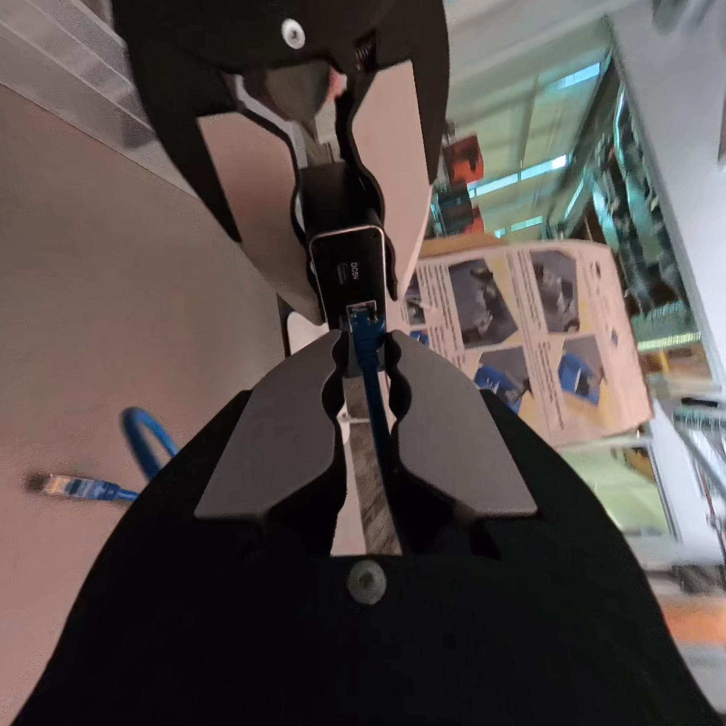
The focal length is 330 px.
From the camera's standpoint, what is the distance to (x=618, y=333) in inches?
19.52

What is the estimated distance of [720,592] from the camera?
112.16 inches

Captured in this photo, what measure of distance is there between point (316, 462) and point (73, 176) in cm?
32.9

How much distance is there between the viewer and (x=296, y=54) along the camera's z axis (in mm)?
96

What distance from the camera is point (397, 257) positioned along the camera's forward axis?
0.145m

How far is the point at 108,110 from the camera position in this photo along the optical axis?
25.3cm

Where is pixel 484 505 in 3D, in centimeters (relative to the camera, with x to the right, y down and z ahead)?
(2.4, 2.8, 6.5)

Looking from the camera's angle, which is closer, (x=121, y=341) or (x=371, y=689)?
(x=371, y=689)

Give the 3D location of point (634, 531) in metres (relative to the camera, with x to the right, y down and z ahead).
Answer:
(2.802, 1.724, 3.357)

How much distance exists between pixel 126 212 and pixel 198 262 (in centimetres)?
7.8

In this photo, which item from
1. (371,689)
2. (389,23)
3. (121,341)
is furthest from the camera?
(121,341)

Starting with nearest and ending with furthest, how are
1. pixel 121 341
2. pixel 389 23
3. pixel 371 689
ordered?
pixel 371 689, pixel 389 23, pixel 121 341

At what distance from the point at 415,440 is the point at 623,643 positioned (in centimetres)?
4.6

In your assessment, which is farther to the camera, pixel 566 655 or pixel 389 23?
pixel 389 23

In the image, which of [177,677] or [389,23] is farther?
[389,23]

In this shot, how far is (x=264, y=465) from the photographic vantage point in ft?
0.245

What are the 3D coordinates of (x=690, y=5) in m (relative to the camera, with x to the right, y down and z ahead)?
(2.124, -2.319, 1.986)

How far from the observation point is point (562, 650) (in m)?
0.044

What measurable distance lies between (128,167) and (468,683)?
0.413m

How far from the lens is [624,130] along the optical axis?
2933mm

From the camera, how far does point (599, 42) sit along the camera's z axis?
2.488m

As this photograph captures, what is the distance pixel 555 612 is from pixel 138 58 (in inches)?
6.23

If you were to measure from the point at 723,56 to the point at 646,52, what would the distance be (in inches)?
17.82
